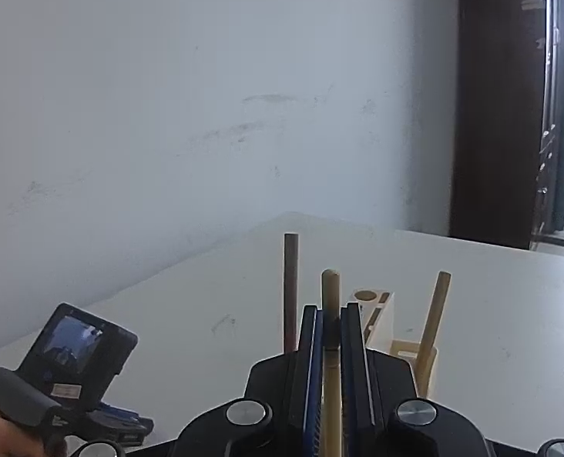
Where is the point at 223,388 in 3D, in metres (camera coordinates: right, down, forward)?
(-0.070, 0.183, 0.521)

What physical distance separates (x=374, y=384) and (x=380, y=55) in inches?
58.28

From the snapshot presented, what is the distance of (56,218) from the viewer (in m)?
0.720

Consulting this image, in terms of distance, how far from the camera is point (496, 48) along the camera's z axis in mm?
1812

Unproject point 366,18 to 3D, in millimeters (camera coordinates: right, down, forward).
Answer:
(244, -638, 1321)

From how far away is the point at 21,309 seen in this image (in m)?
0.691

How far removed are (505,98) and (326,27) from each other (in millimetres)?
1096

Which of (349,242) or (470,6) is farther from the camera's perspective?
(470,6)

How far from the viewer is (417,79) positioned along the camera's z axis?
166.5cm

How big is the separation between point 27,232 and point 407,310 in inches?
23.51

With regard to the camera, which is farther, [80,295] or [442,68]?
[442,68]

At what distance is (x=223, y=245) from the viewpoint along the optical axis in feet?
3.071

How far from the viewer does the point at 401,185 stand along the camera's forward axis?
5.616 ft

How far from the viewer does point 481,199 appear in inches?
81.69

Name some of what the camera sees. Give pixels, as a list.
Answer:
- tan chopstick [437,315]
- dark brown chopstick [290,284]

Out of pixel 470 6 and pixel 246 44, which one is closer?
pixel 246 44

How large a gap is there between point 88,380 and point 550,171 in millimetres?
2420

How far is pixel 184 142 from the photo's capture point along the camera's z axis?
2.979ft
